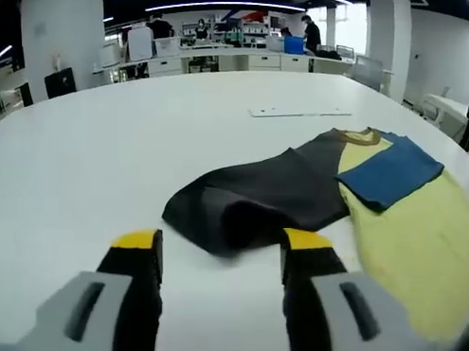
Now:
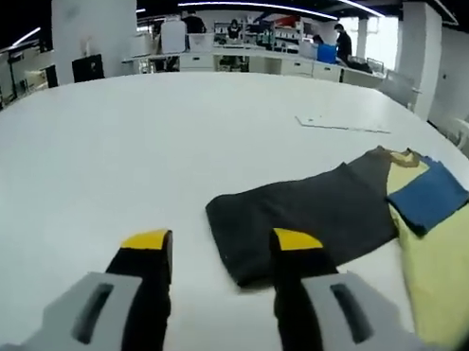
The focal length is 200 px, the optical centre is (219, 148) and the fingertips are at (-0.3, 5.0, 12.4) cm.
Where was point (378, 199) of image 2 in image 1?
[327, 178]
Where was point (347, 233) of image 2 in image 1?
[290, 213]
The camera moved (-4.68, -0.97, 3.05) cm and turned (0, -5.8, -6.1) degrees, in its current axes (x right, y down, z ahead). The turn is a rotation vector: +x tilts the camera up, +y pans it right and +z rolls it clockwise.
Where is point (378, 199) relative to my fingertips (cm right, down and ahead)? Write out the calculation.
In image 1: (327, 178)
Lens distortion: too large to triangulate
Estimated depth ≈ 20.1 cm
Right of the camera ≈ 21.5 cm
Down from the camera ≈ 6.9 cm
Offset = (right, down, depth) - fingertips = (21.5, 6.9, 20.1) - (-0.3, 5.0, 12.4) = (21.8, 1.9, 7.7) cm
Would the fingertips close on that exact spot? no
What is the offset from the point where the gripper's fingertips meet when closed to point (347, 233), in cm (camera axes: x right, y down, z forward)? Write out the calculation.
In image 1: (290, 213)
Lens distortion: too large to triangulate
Estimated depth ≈ 16.8 cm
Right of the camera ≈ 13.6 cm
Down from the camera ≈ 9.1 cm
Offset = (right, down, depth) - fingertips = (13.6, 9.1, 16.8) - (-0.3, 5.0, 12.4) = (13.9, 4.1, 4.4) cm
Would the fingertips close on that exact spot? no
